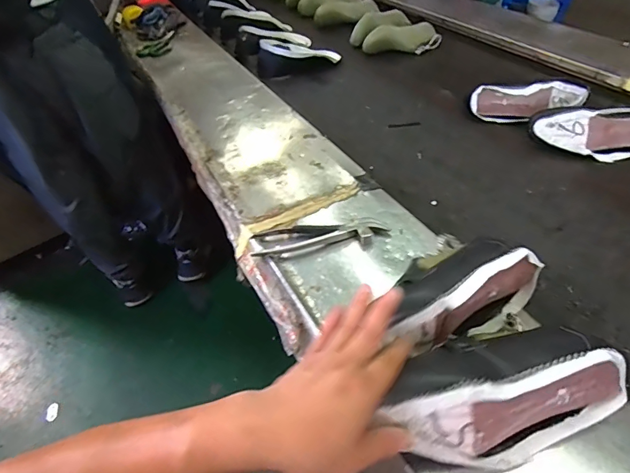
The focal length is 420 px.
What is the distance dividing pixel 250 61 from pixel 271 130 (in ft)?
1.785

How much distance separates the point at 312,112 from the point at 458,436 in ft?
2.530

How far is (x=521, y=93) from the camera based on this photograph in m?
0.884

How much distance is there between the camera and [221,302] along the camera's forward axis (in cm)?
137.2

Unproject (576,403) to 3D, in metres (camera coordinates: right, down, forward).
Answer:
(0.233, 0.149, 0.374)

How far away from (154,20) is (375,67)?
74.0 cm

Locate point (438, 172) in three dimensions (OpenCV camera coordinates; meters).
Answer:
(0.229, -0.118, 0.779)

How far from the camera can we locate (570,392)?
0.366m

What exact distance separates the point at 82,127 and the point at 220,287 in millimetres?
630

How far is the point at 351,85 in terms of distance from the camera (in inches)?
42.83

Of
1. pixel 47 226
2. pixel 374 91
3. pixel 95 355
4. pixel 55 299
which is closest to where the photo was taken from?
pixel 374 91

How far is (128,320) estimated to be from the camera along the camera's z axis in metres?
1.378

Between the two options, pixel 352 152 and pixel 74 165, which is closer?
pixel 352 152

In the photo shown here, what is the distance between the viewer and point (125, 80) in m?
1.059

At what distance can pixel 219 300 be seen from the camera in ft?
4.525

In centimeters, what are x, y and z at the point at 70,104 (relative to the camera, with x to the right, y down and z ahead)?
(-57.9, -31.4, 99.8)

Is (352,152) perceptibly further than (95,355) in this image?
No

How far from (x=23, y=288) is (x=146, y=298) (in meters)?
0.505

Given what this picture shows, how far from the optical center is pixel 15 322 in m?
1.416

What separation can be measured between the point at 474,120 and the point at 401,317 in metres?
0.648

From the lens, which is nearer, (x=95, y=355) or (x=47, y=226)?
(x=95, y=355)

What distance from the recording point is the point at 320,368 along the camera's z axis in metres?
0.339

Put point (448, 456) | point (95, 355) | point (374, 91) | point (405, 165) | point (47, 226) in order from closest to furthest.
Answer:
1. point (448, 456)
2. point (405, 165)
3. point (374, 91)
4. point (95, 355)
5. point (47, 226)
